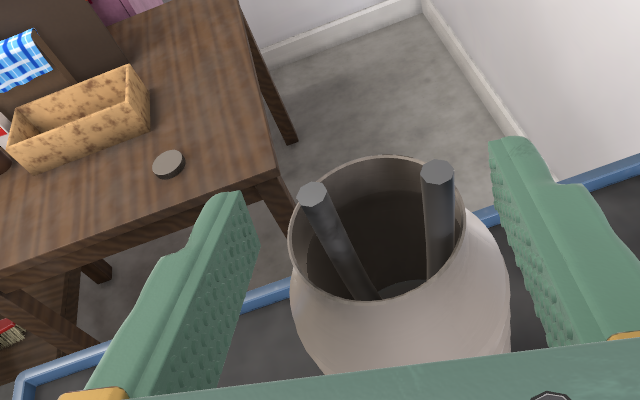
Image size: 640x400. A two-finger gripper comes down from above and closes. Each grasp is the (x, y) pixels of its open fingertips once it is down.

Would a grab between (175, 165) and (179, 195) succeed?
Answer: No

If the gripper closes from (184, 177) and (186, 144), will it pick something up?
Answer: No

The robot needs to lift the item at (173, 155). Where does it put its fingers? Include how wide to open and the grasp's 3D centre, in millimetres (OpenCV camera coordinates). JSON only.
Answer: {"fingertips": [[151, 179], [188, 153]], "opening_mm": 85, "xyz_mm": [-285, -64, 1030]}

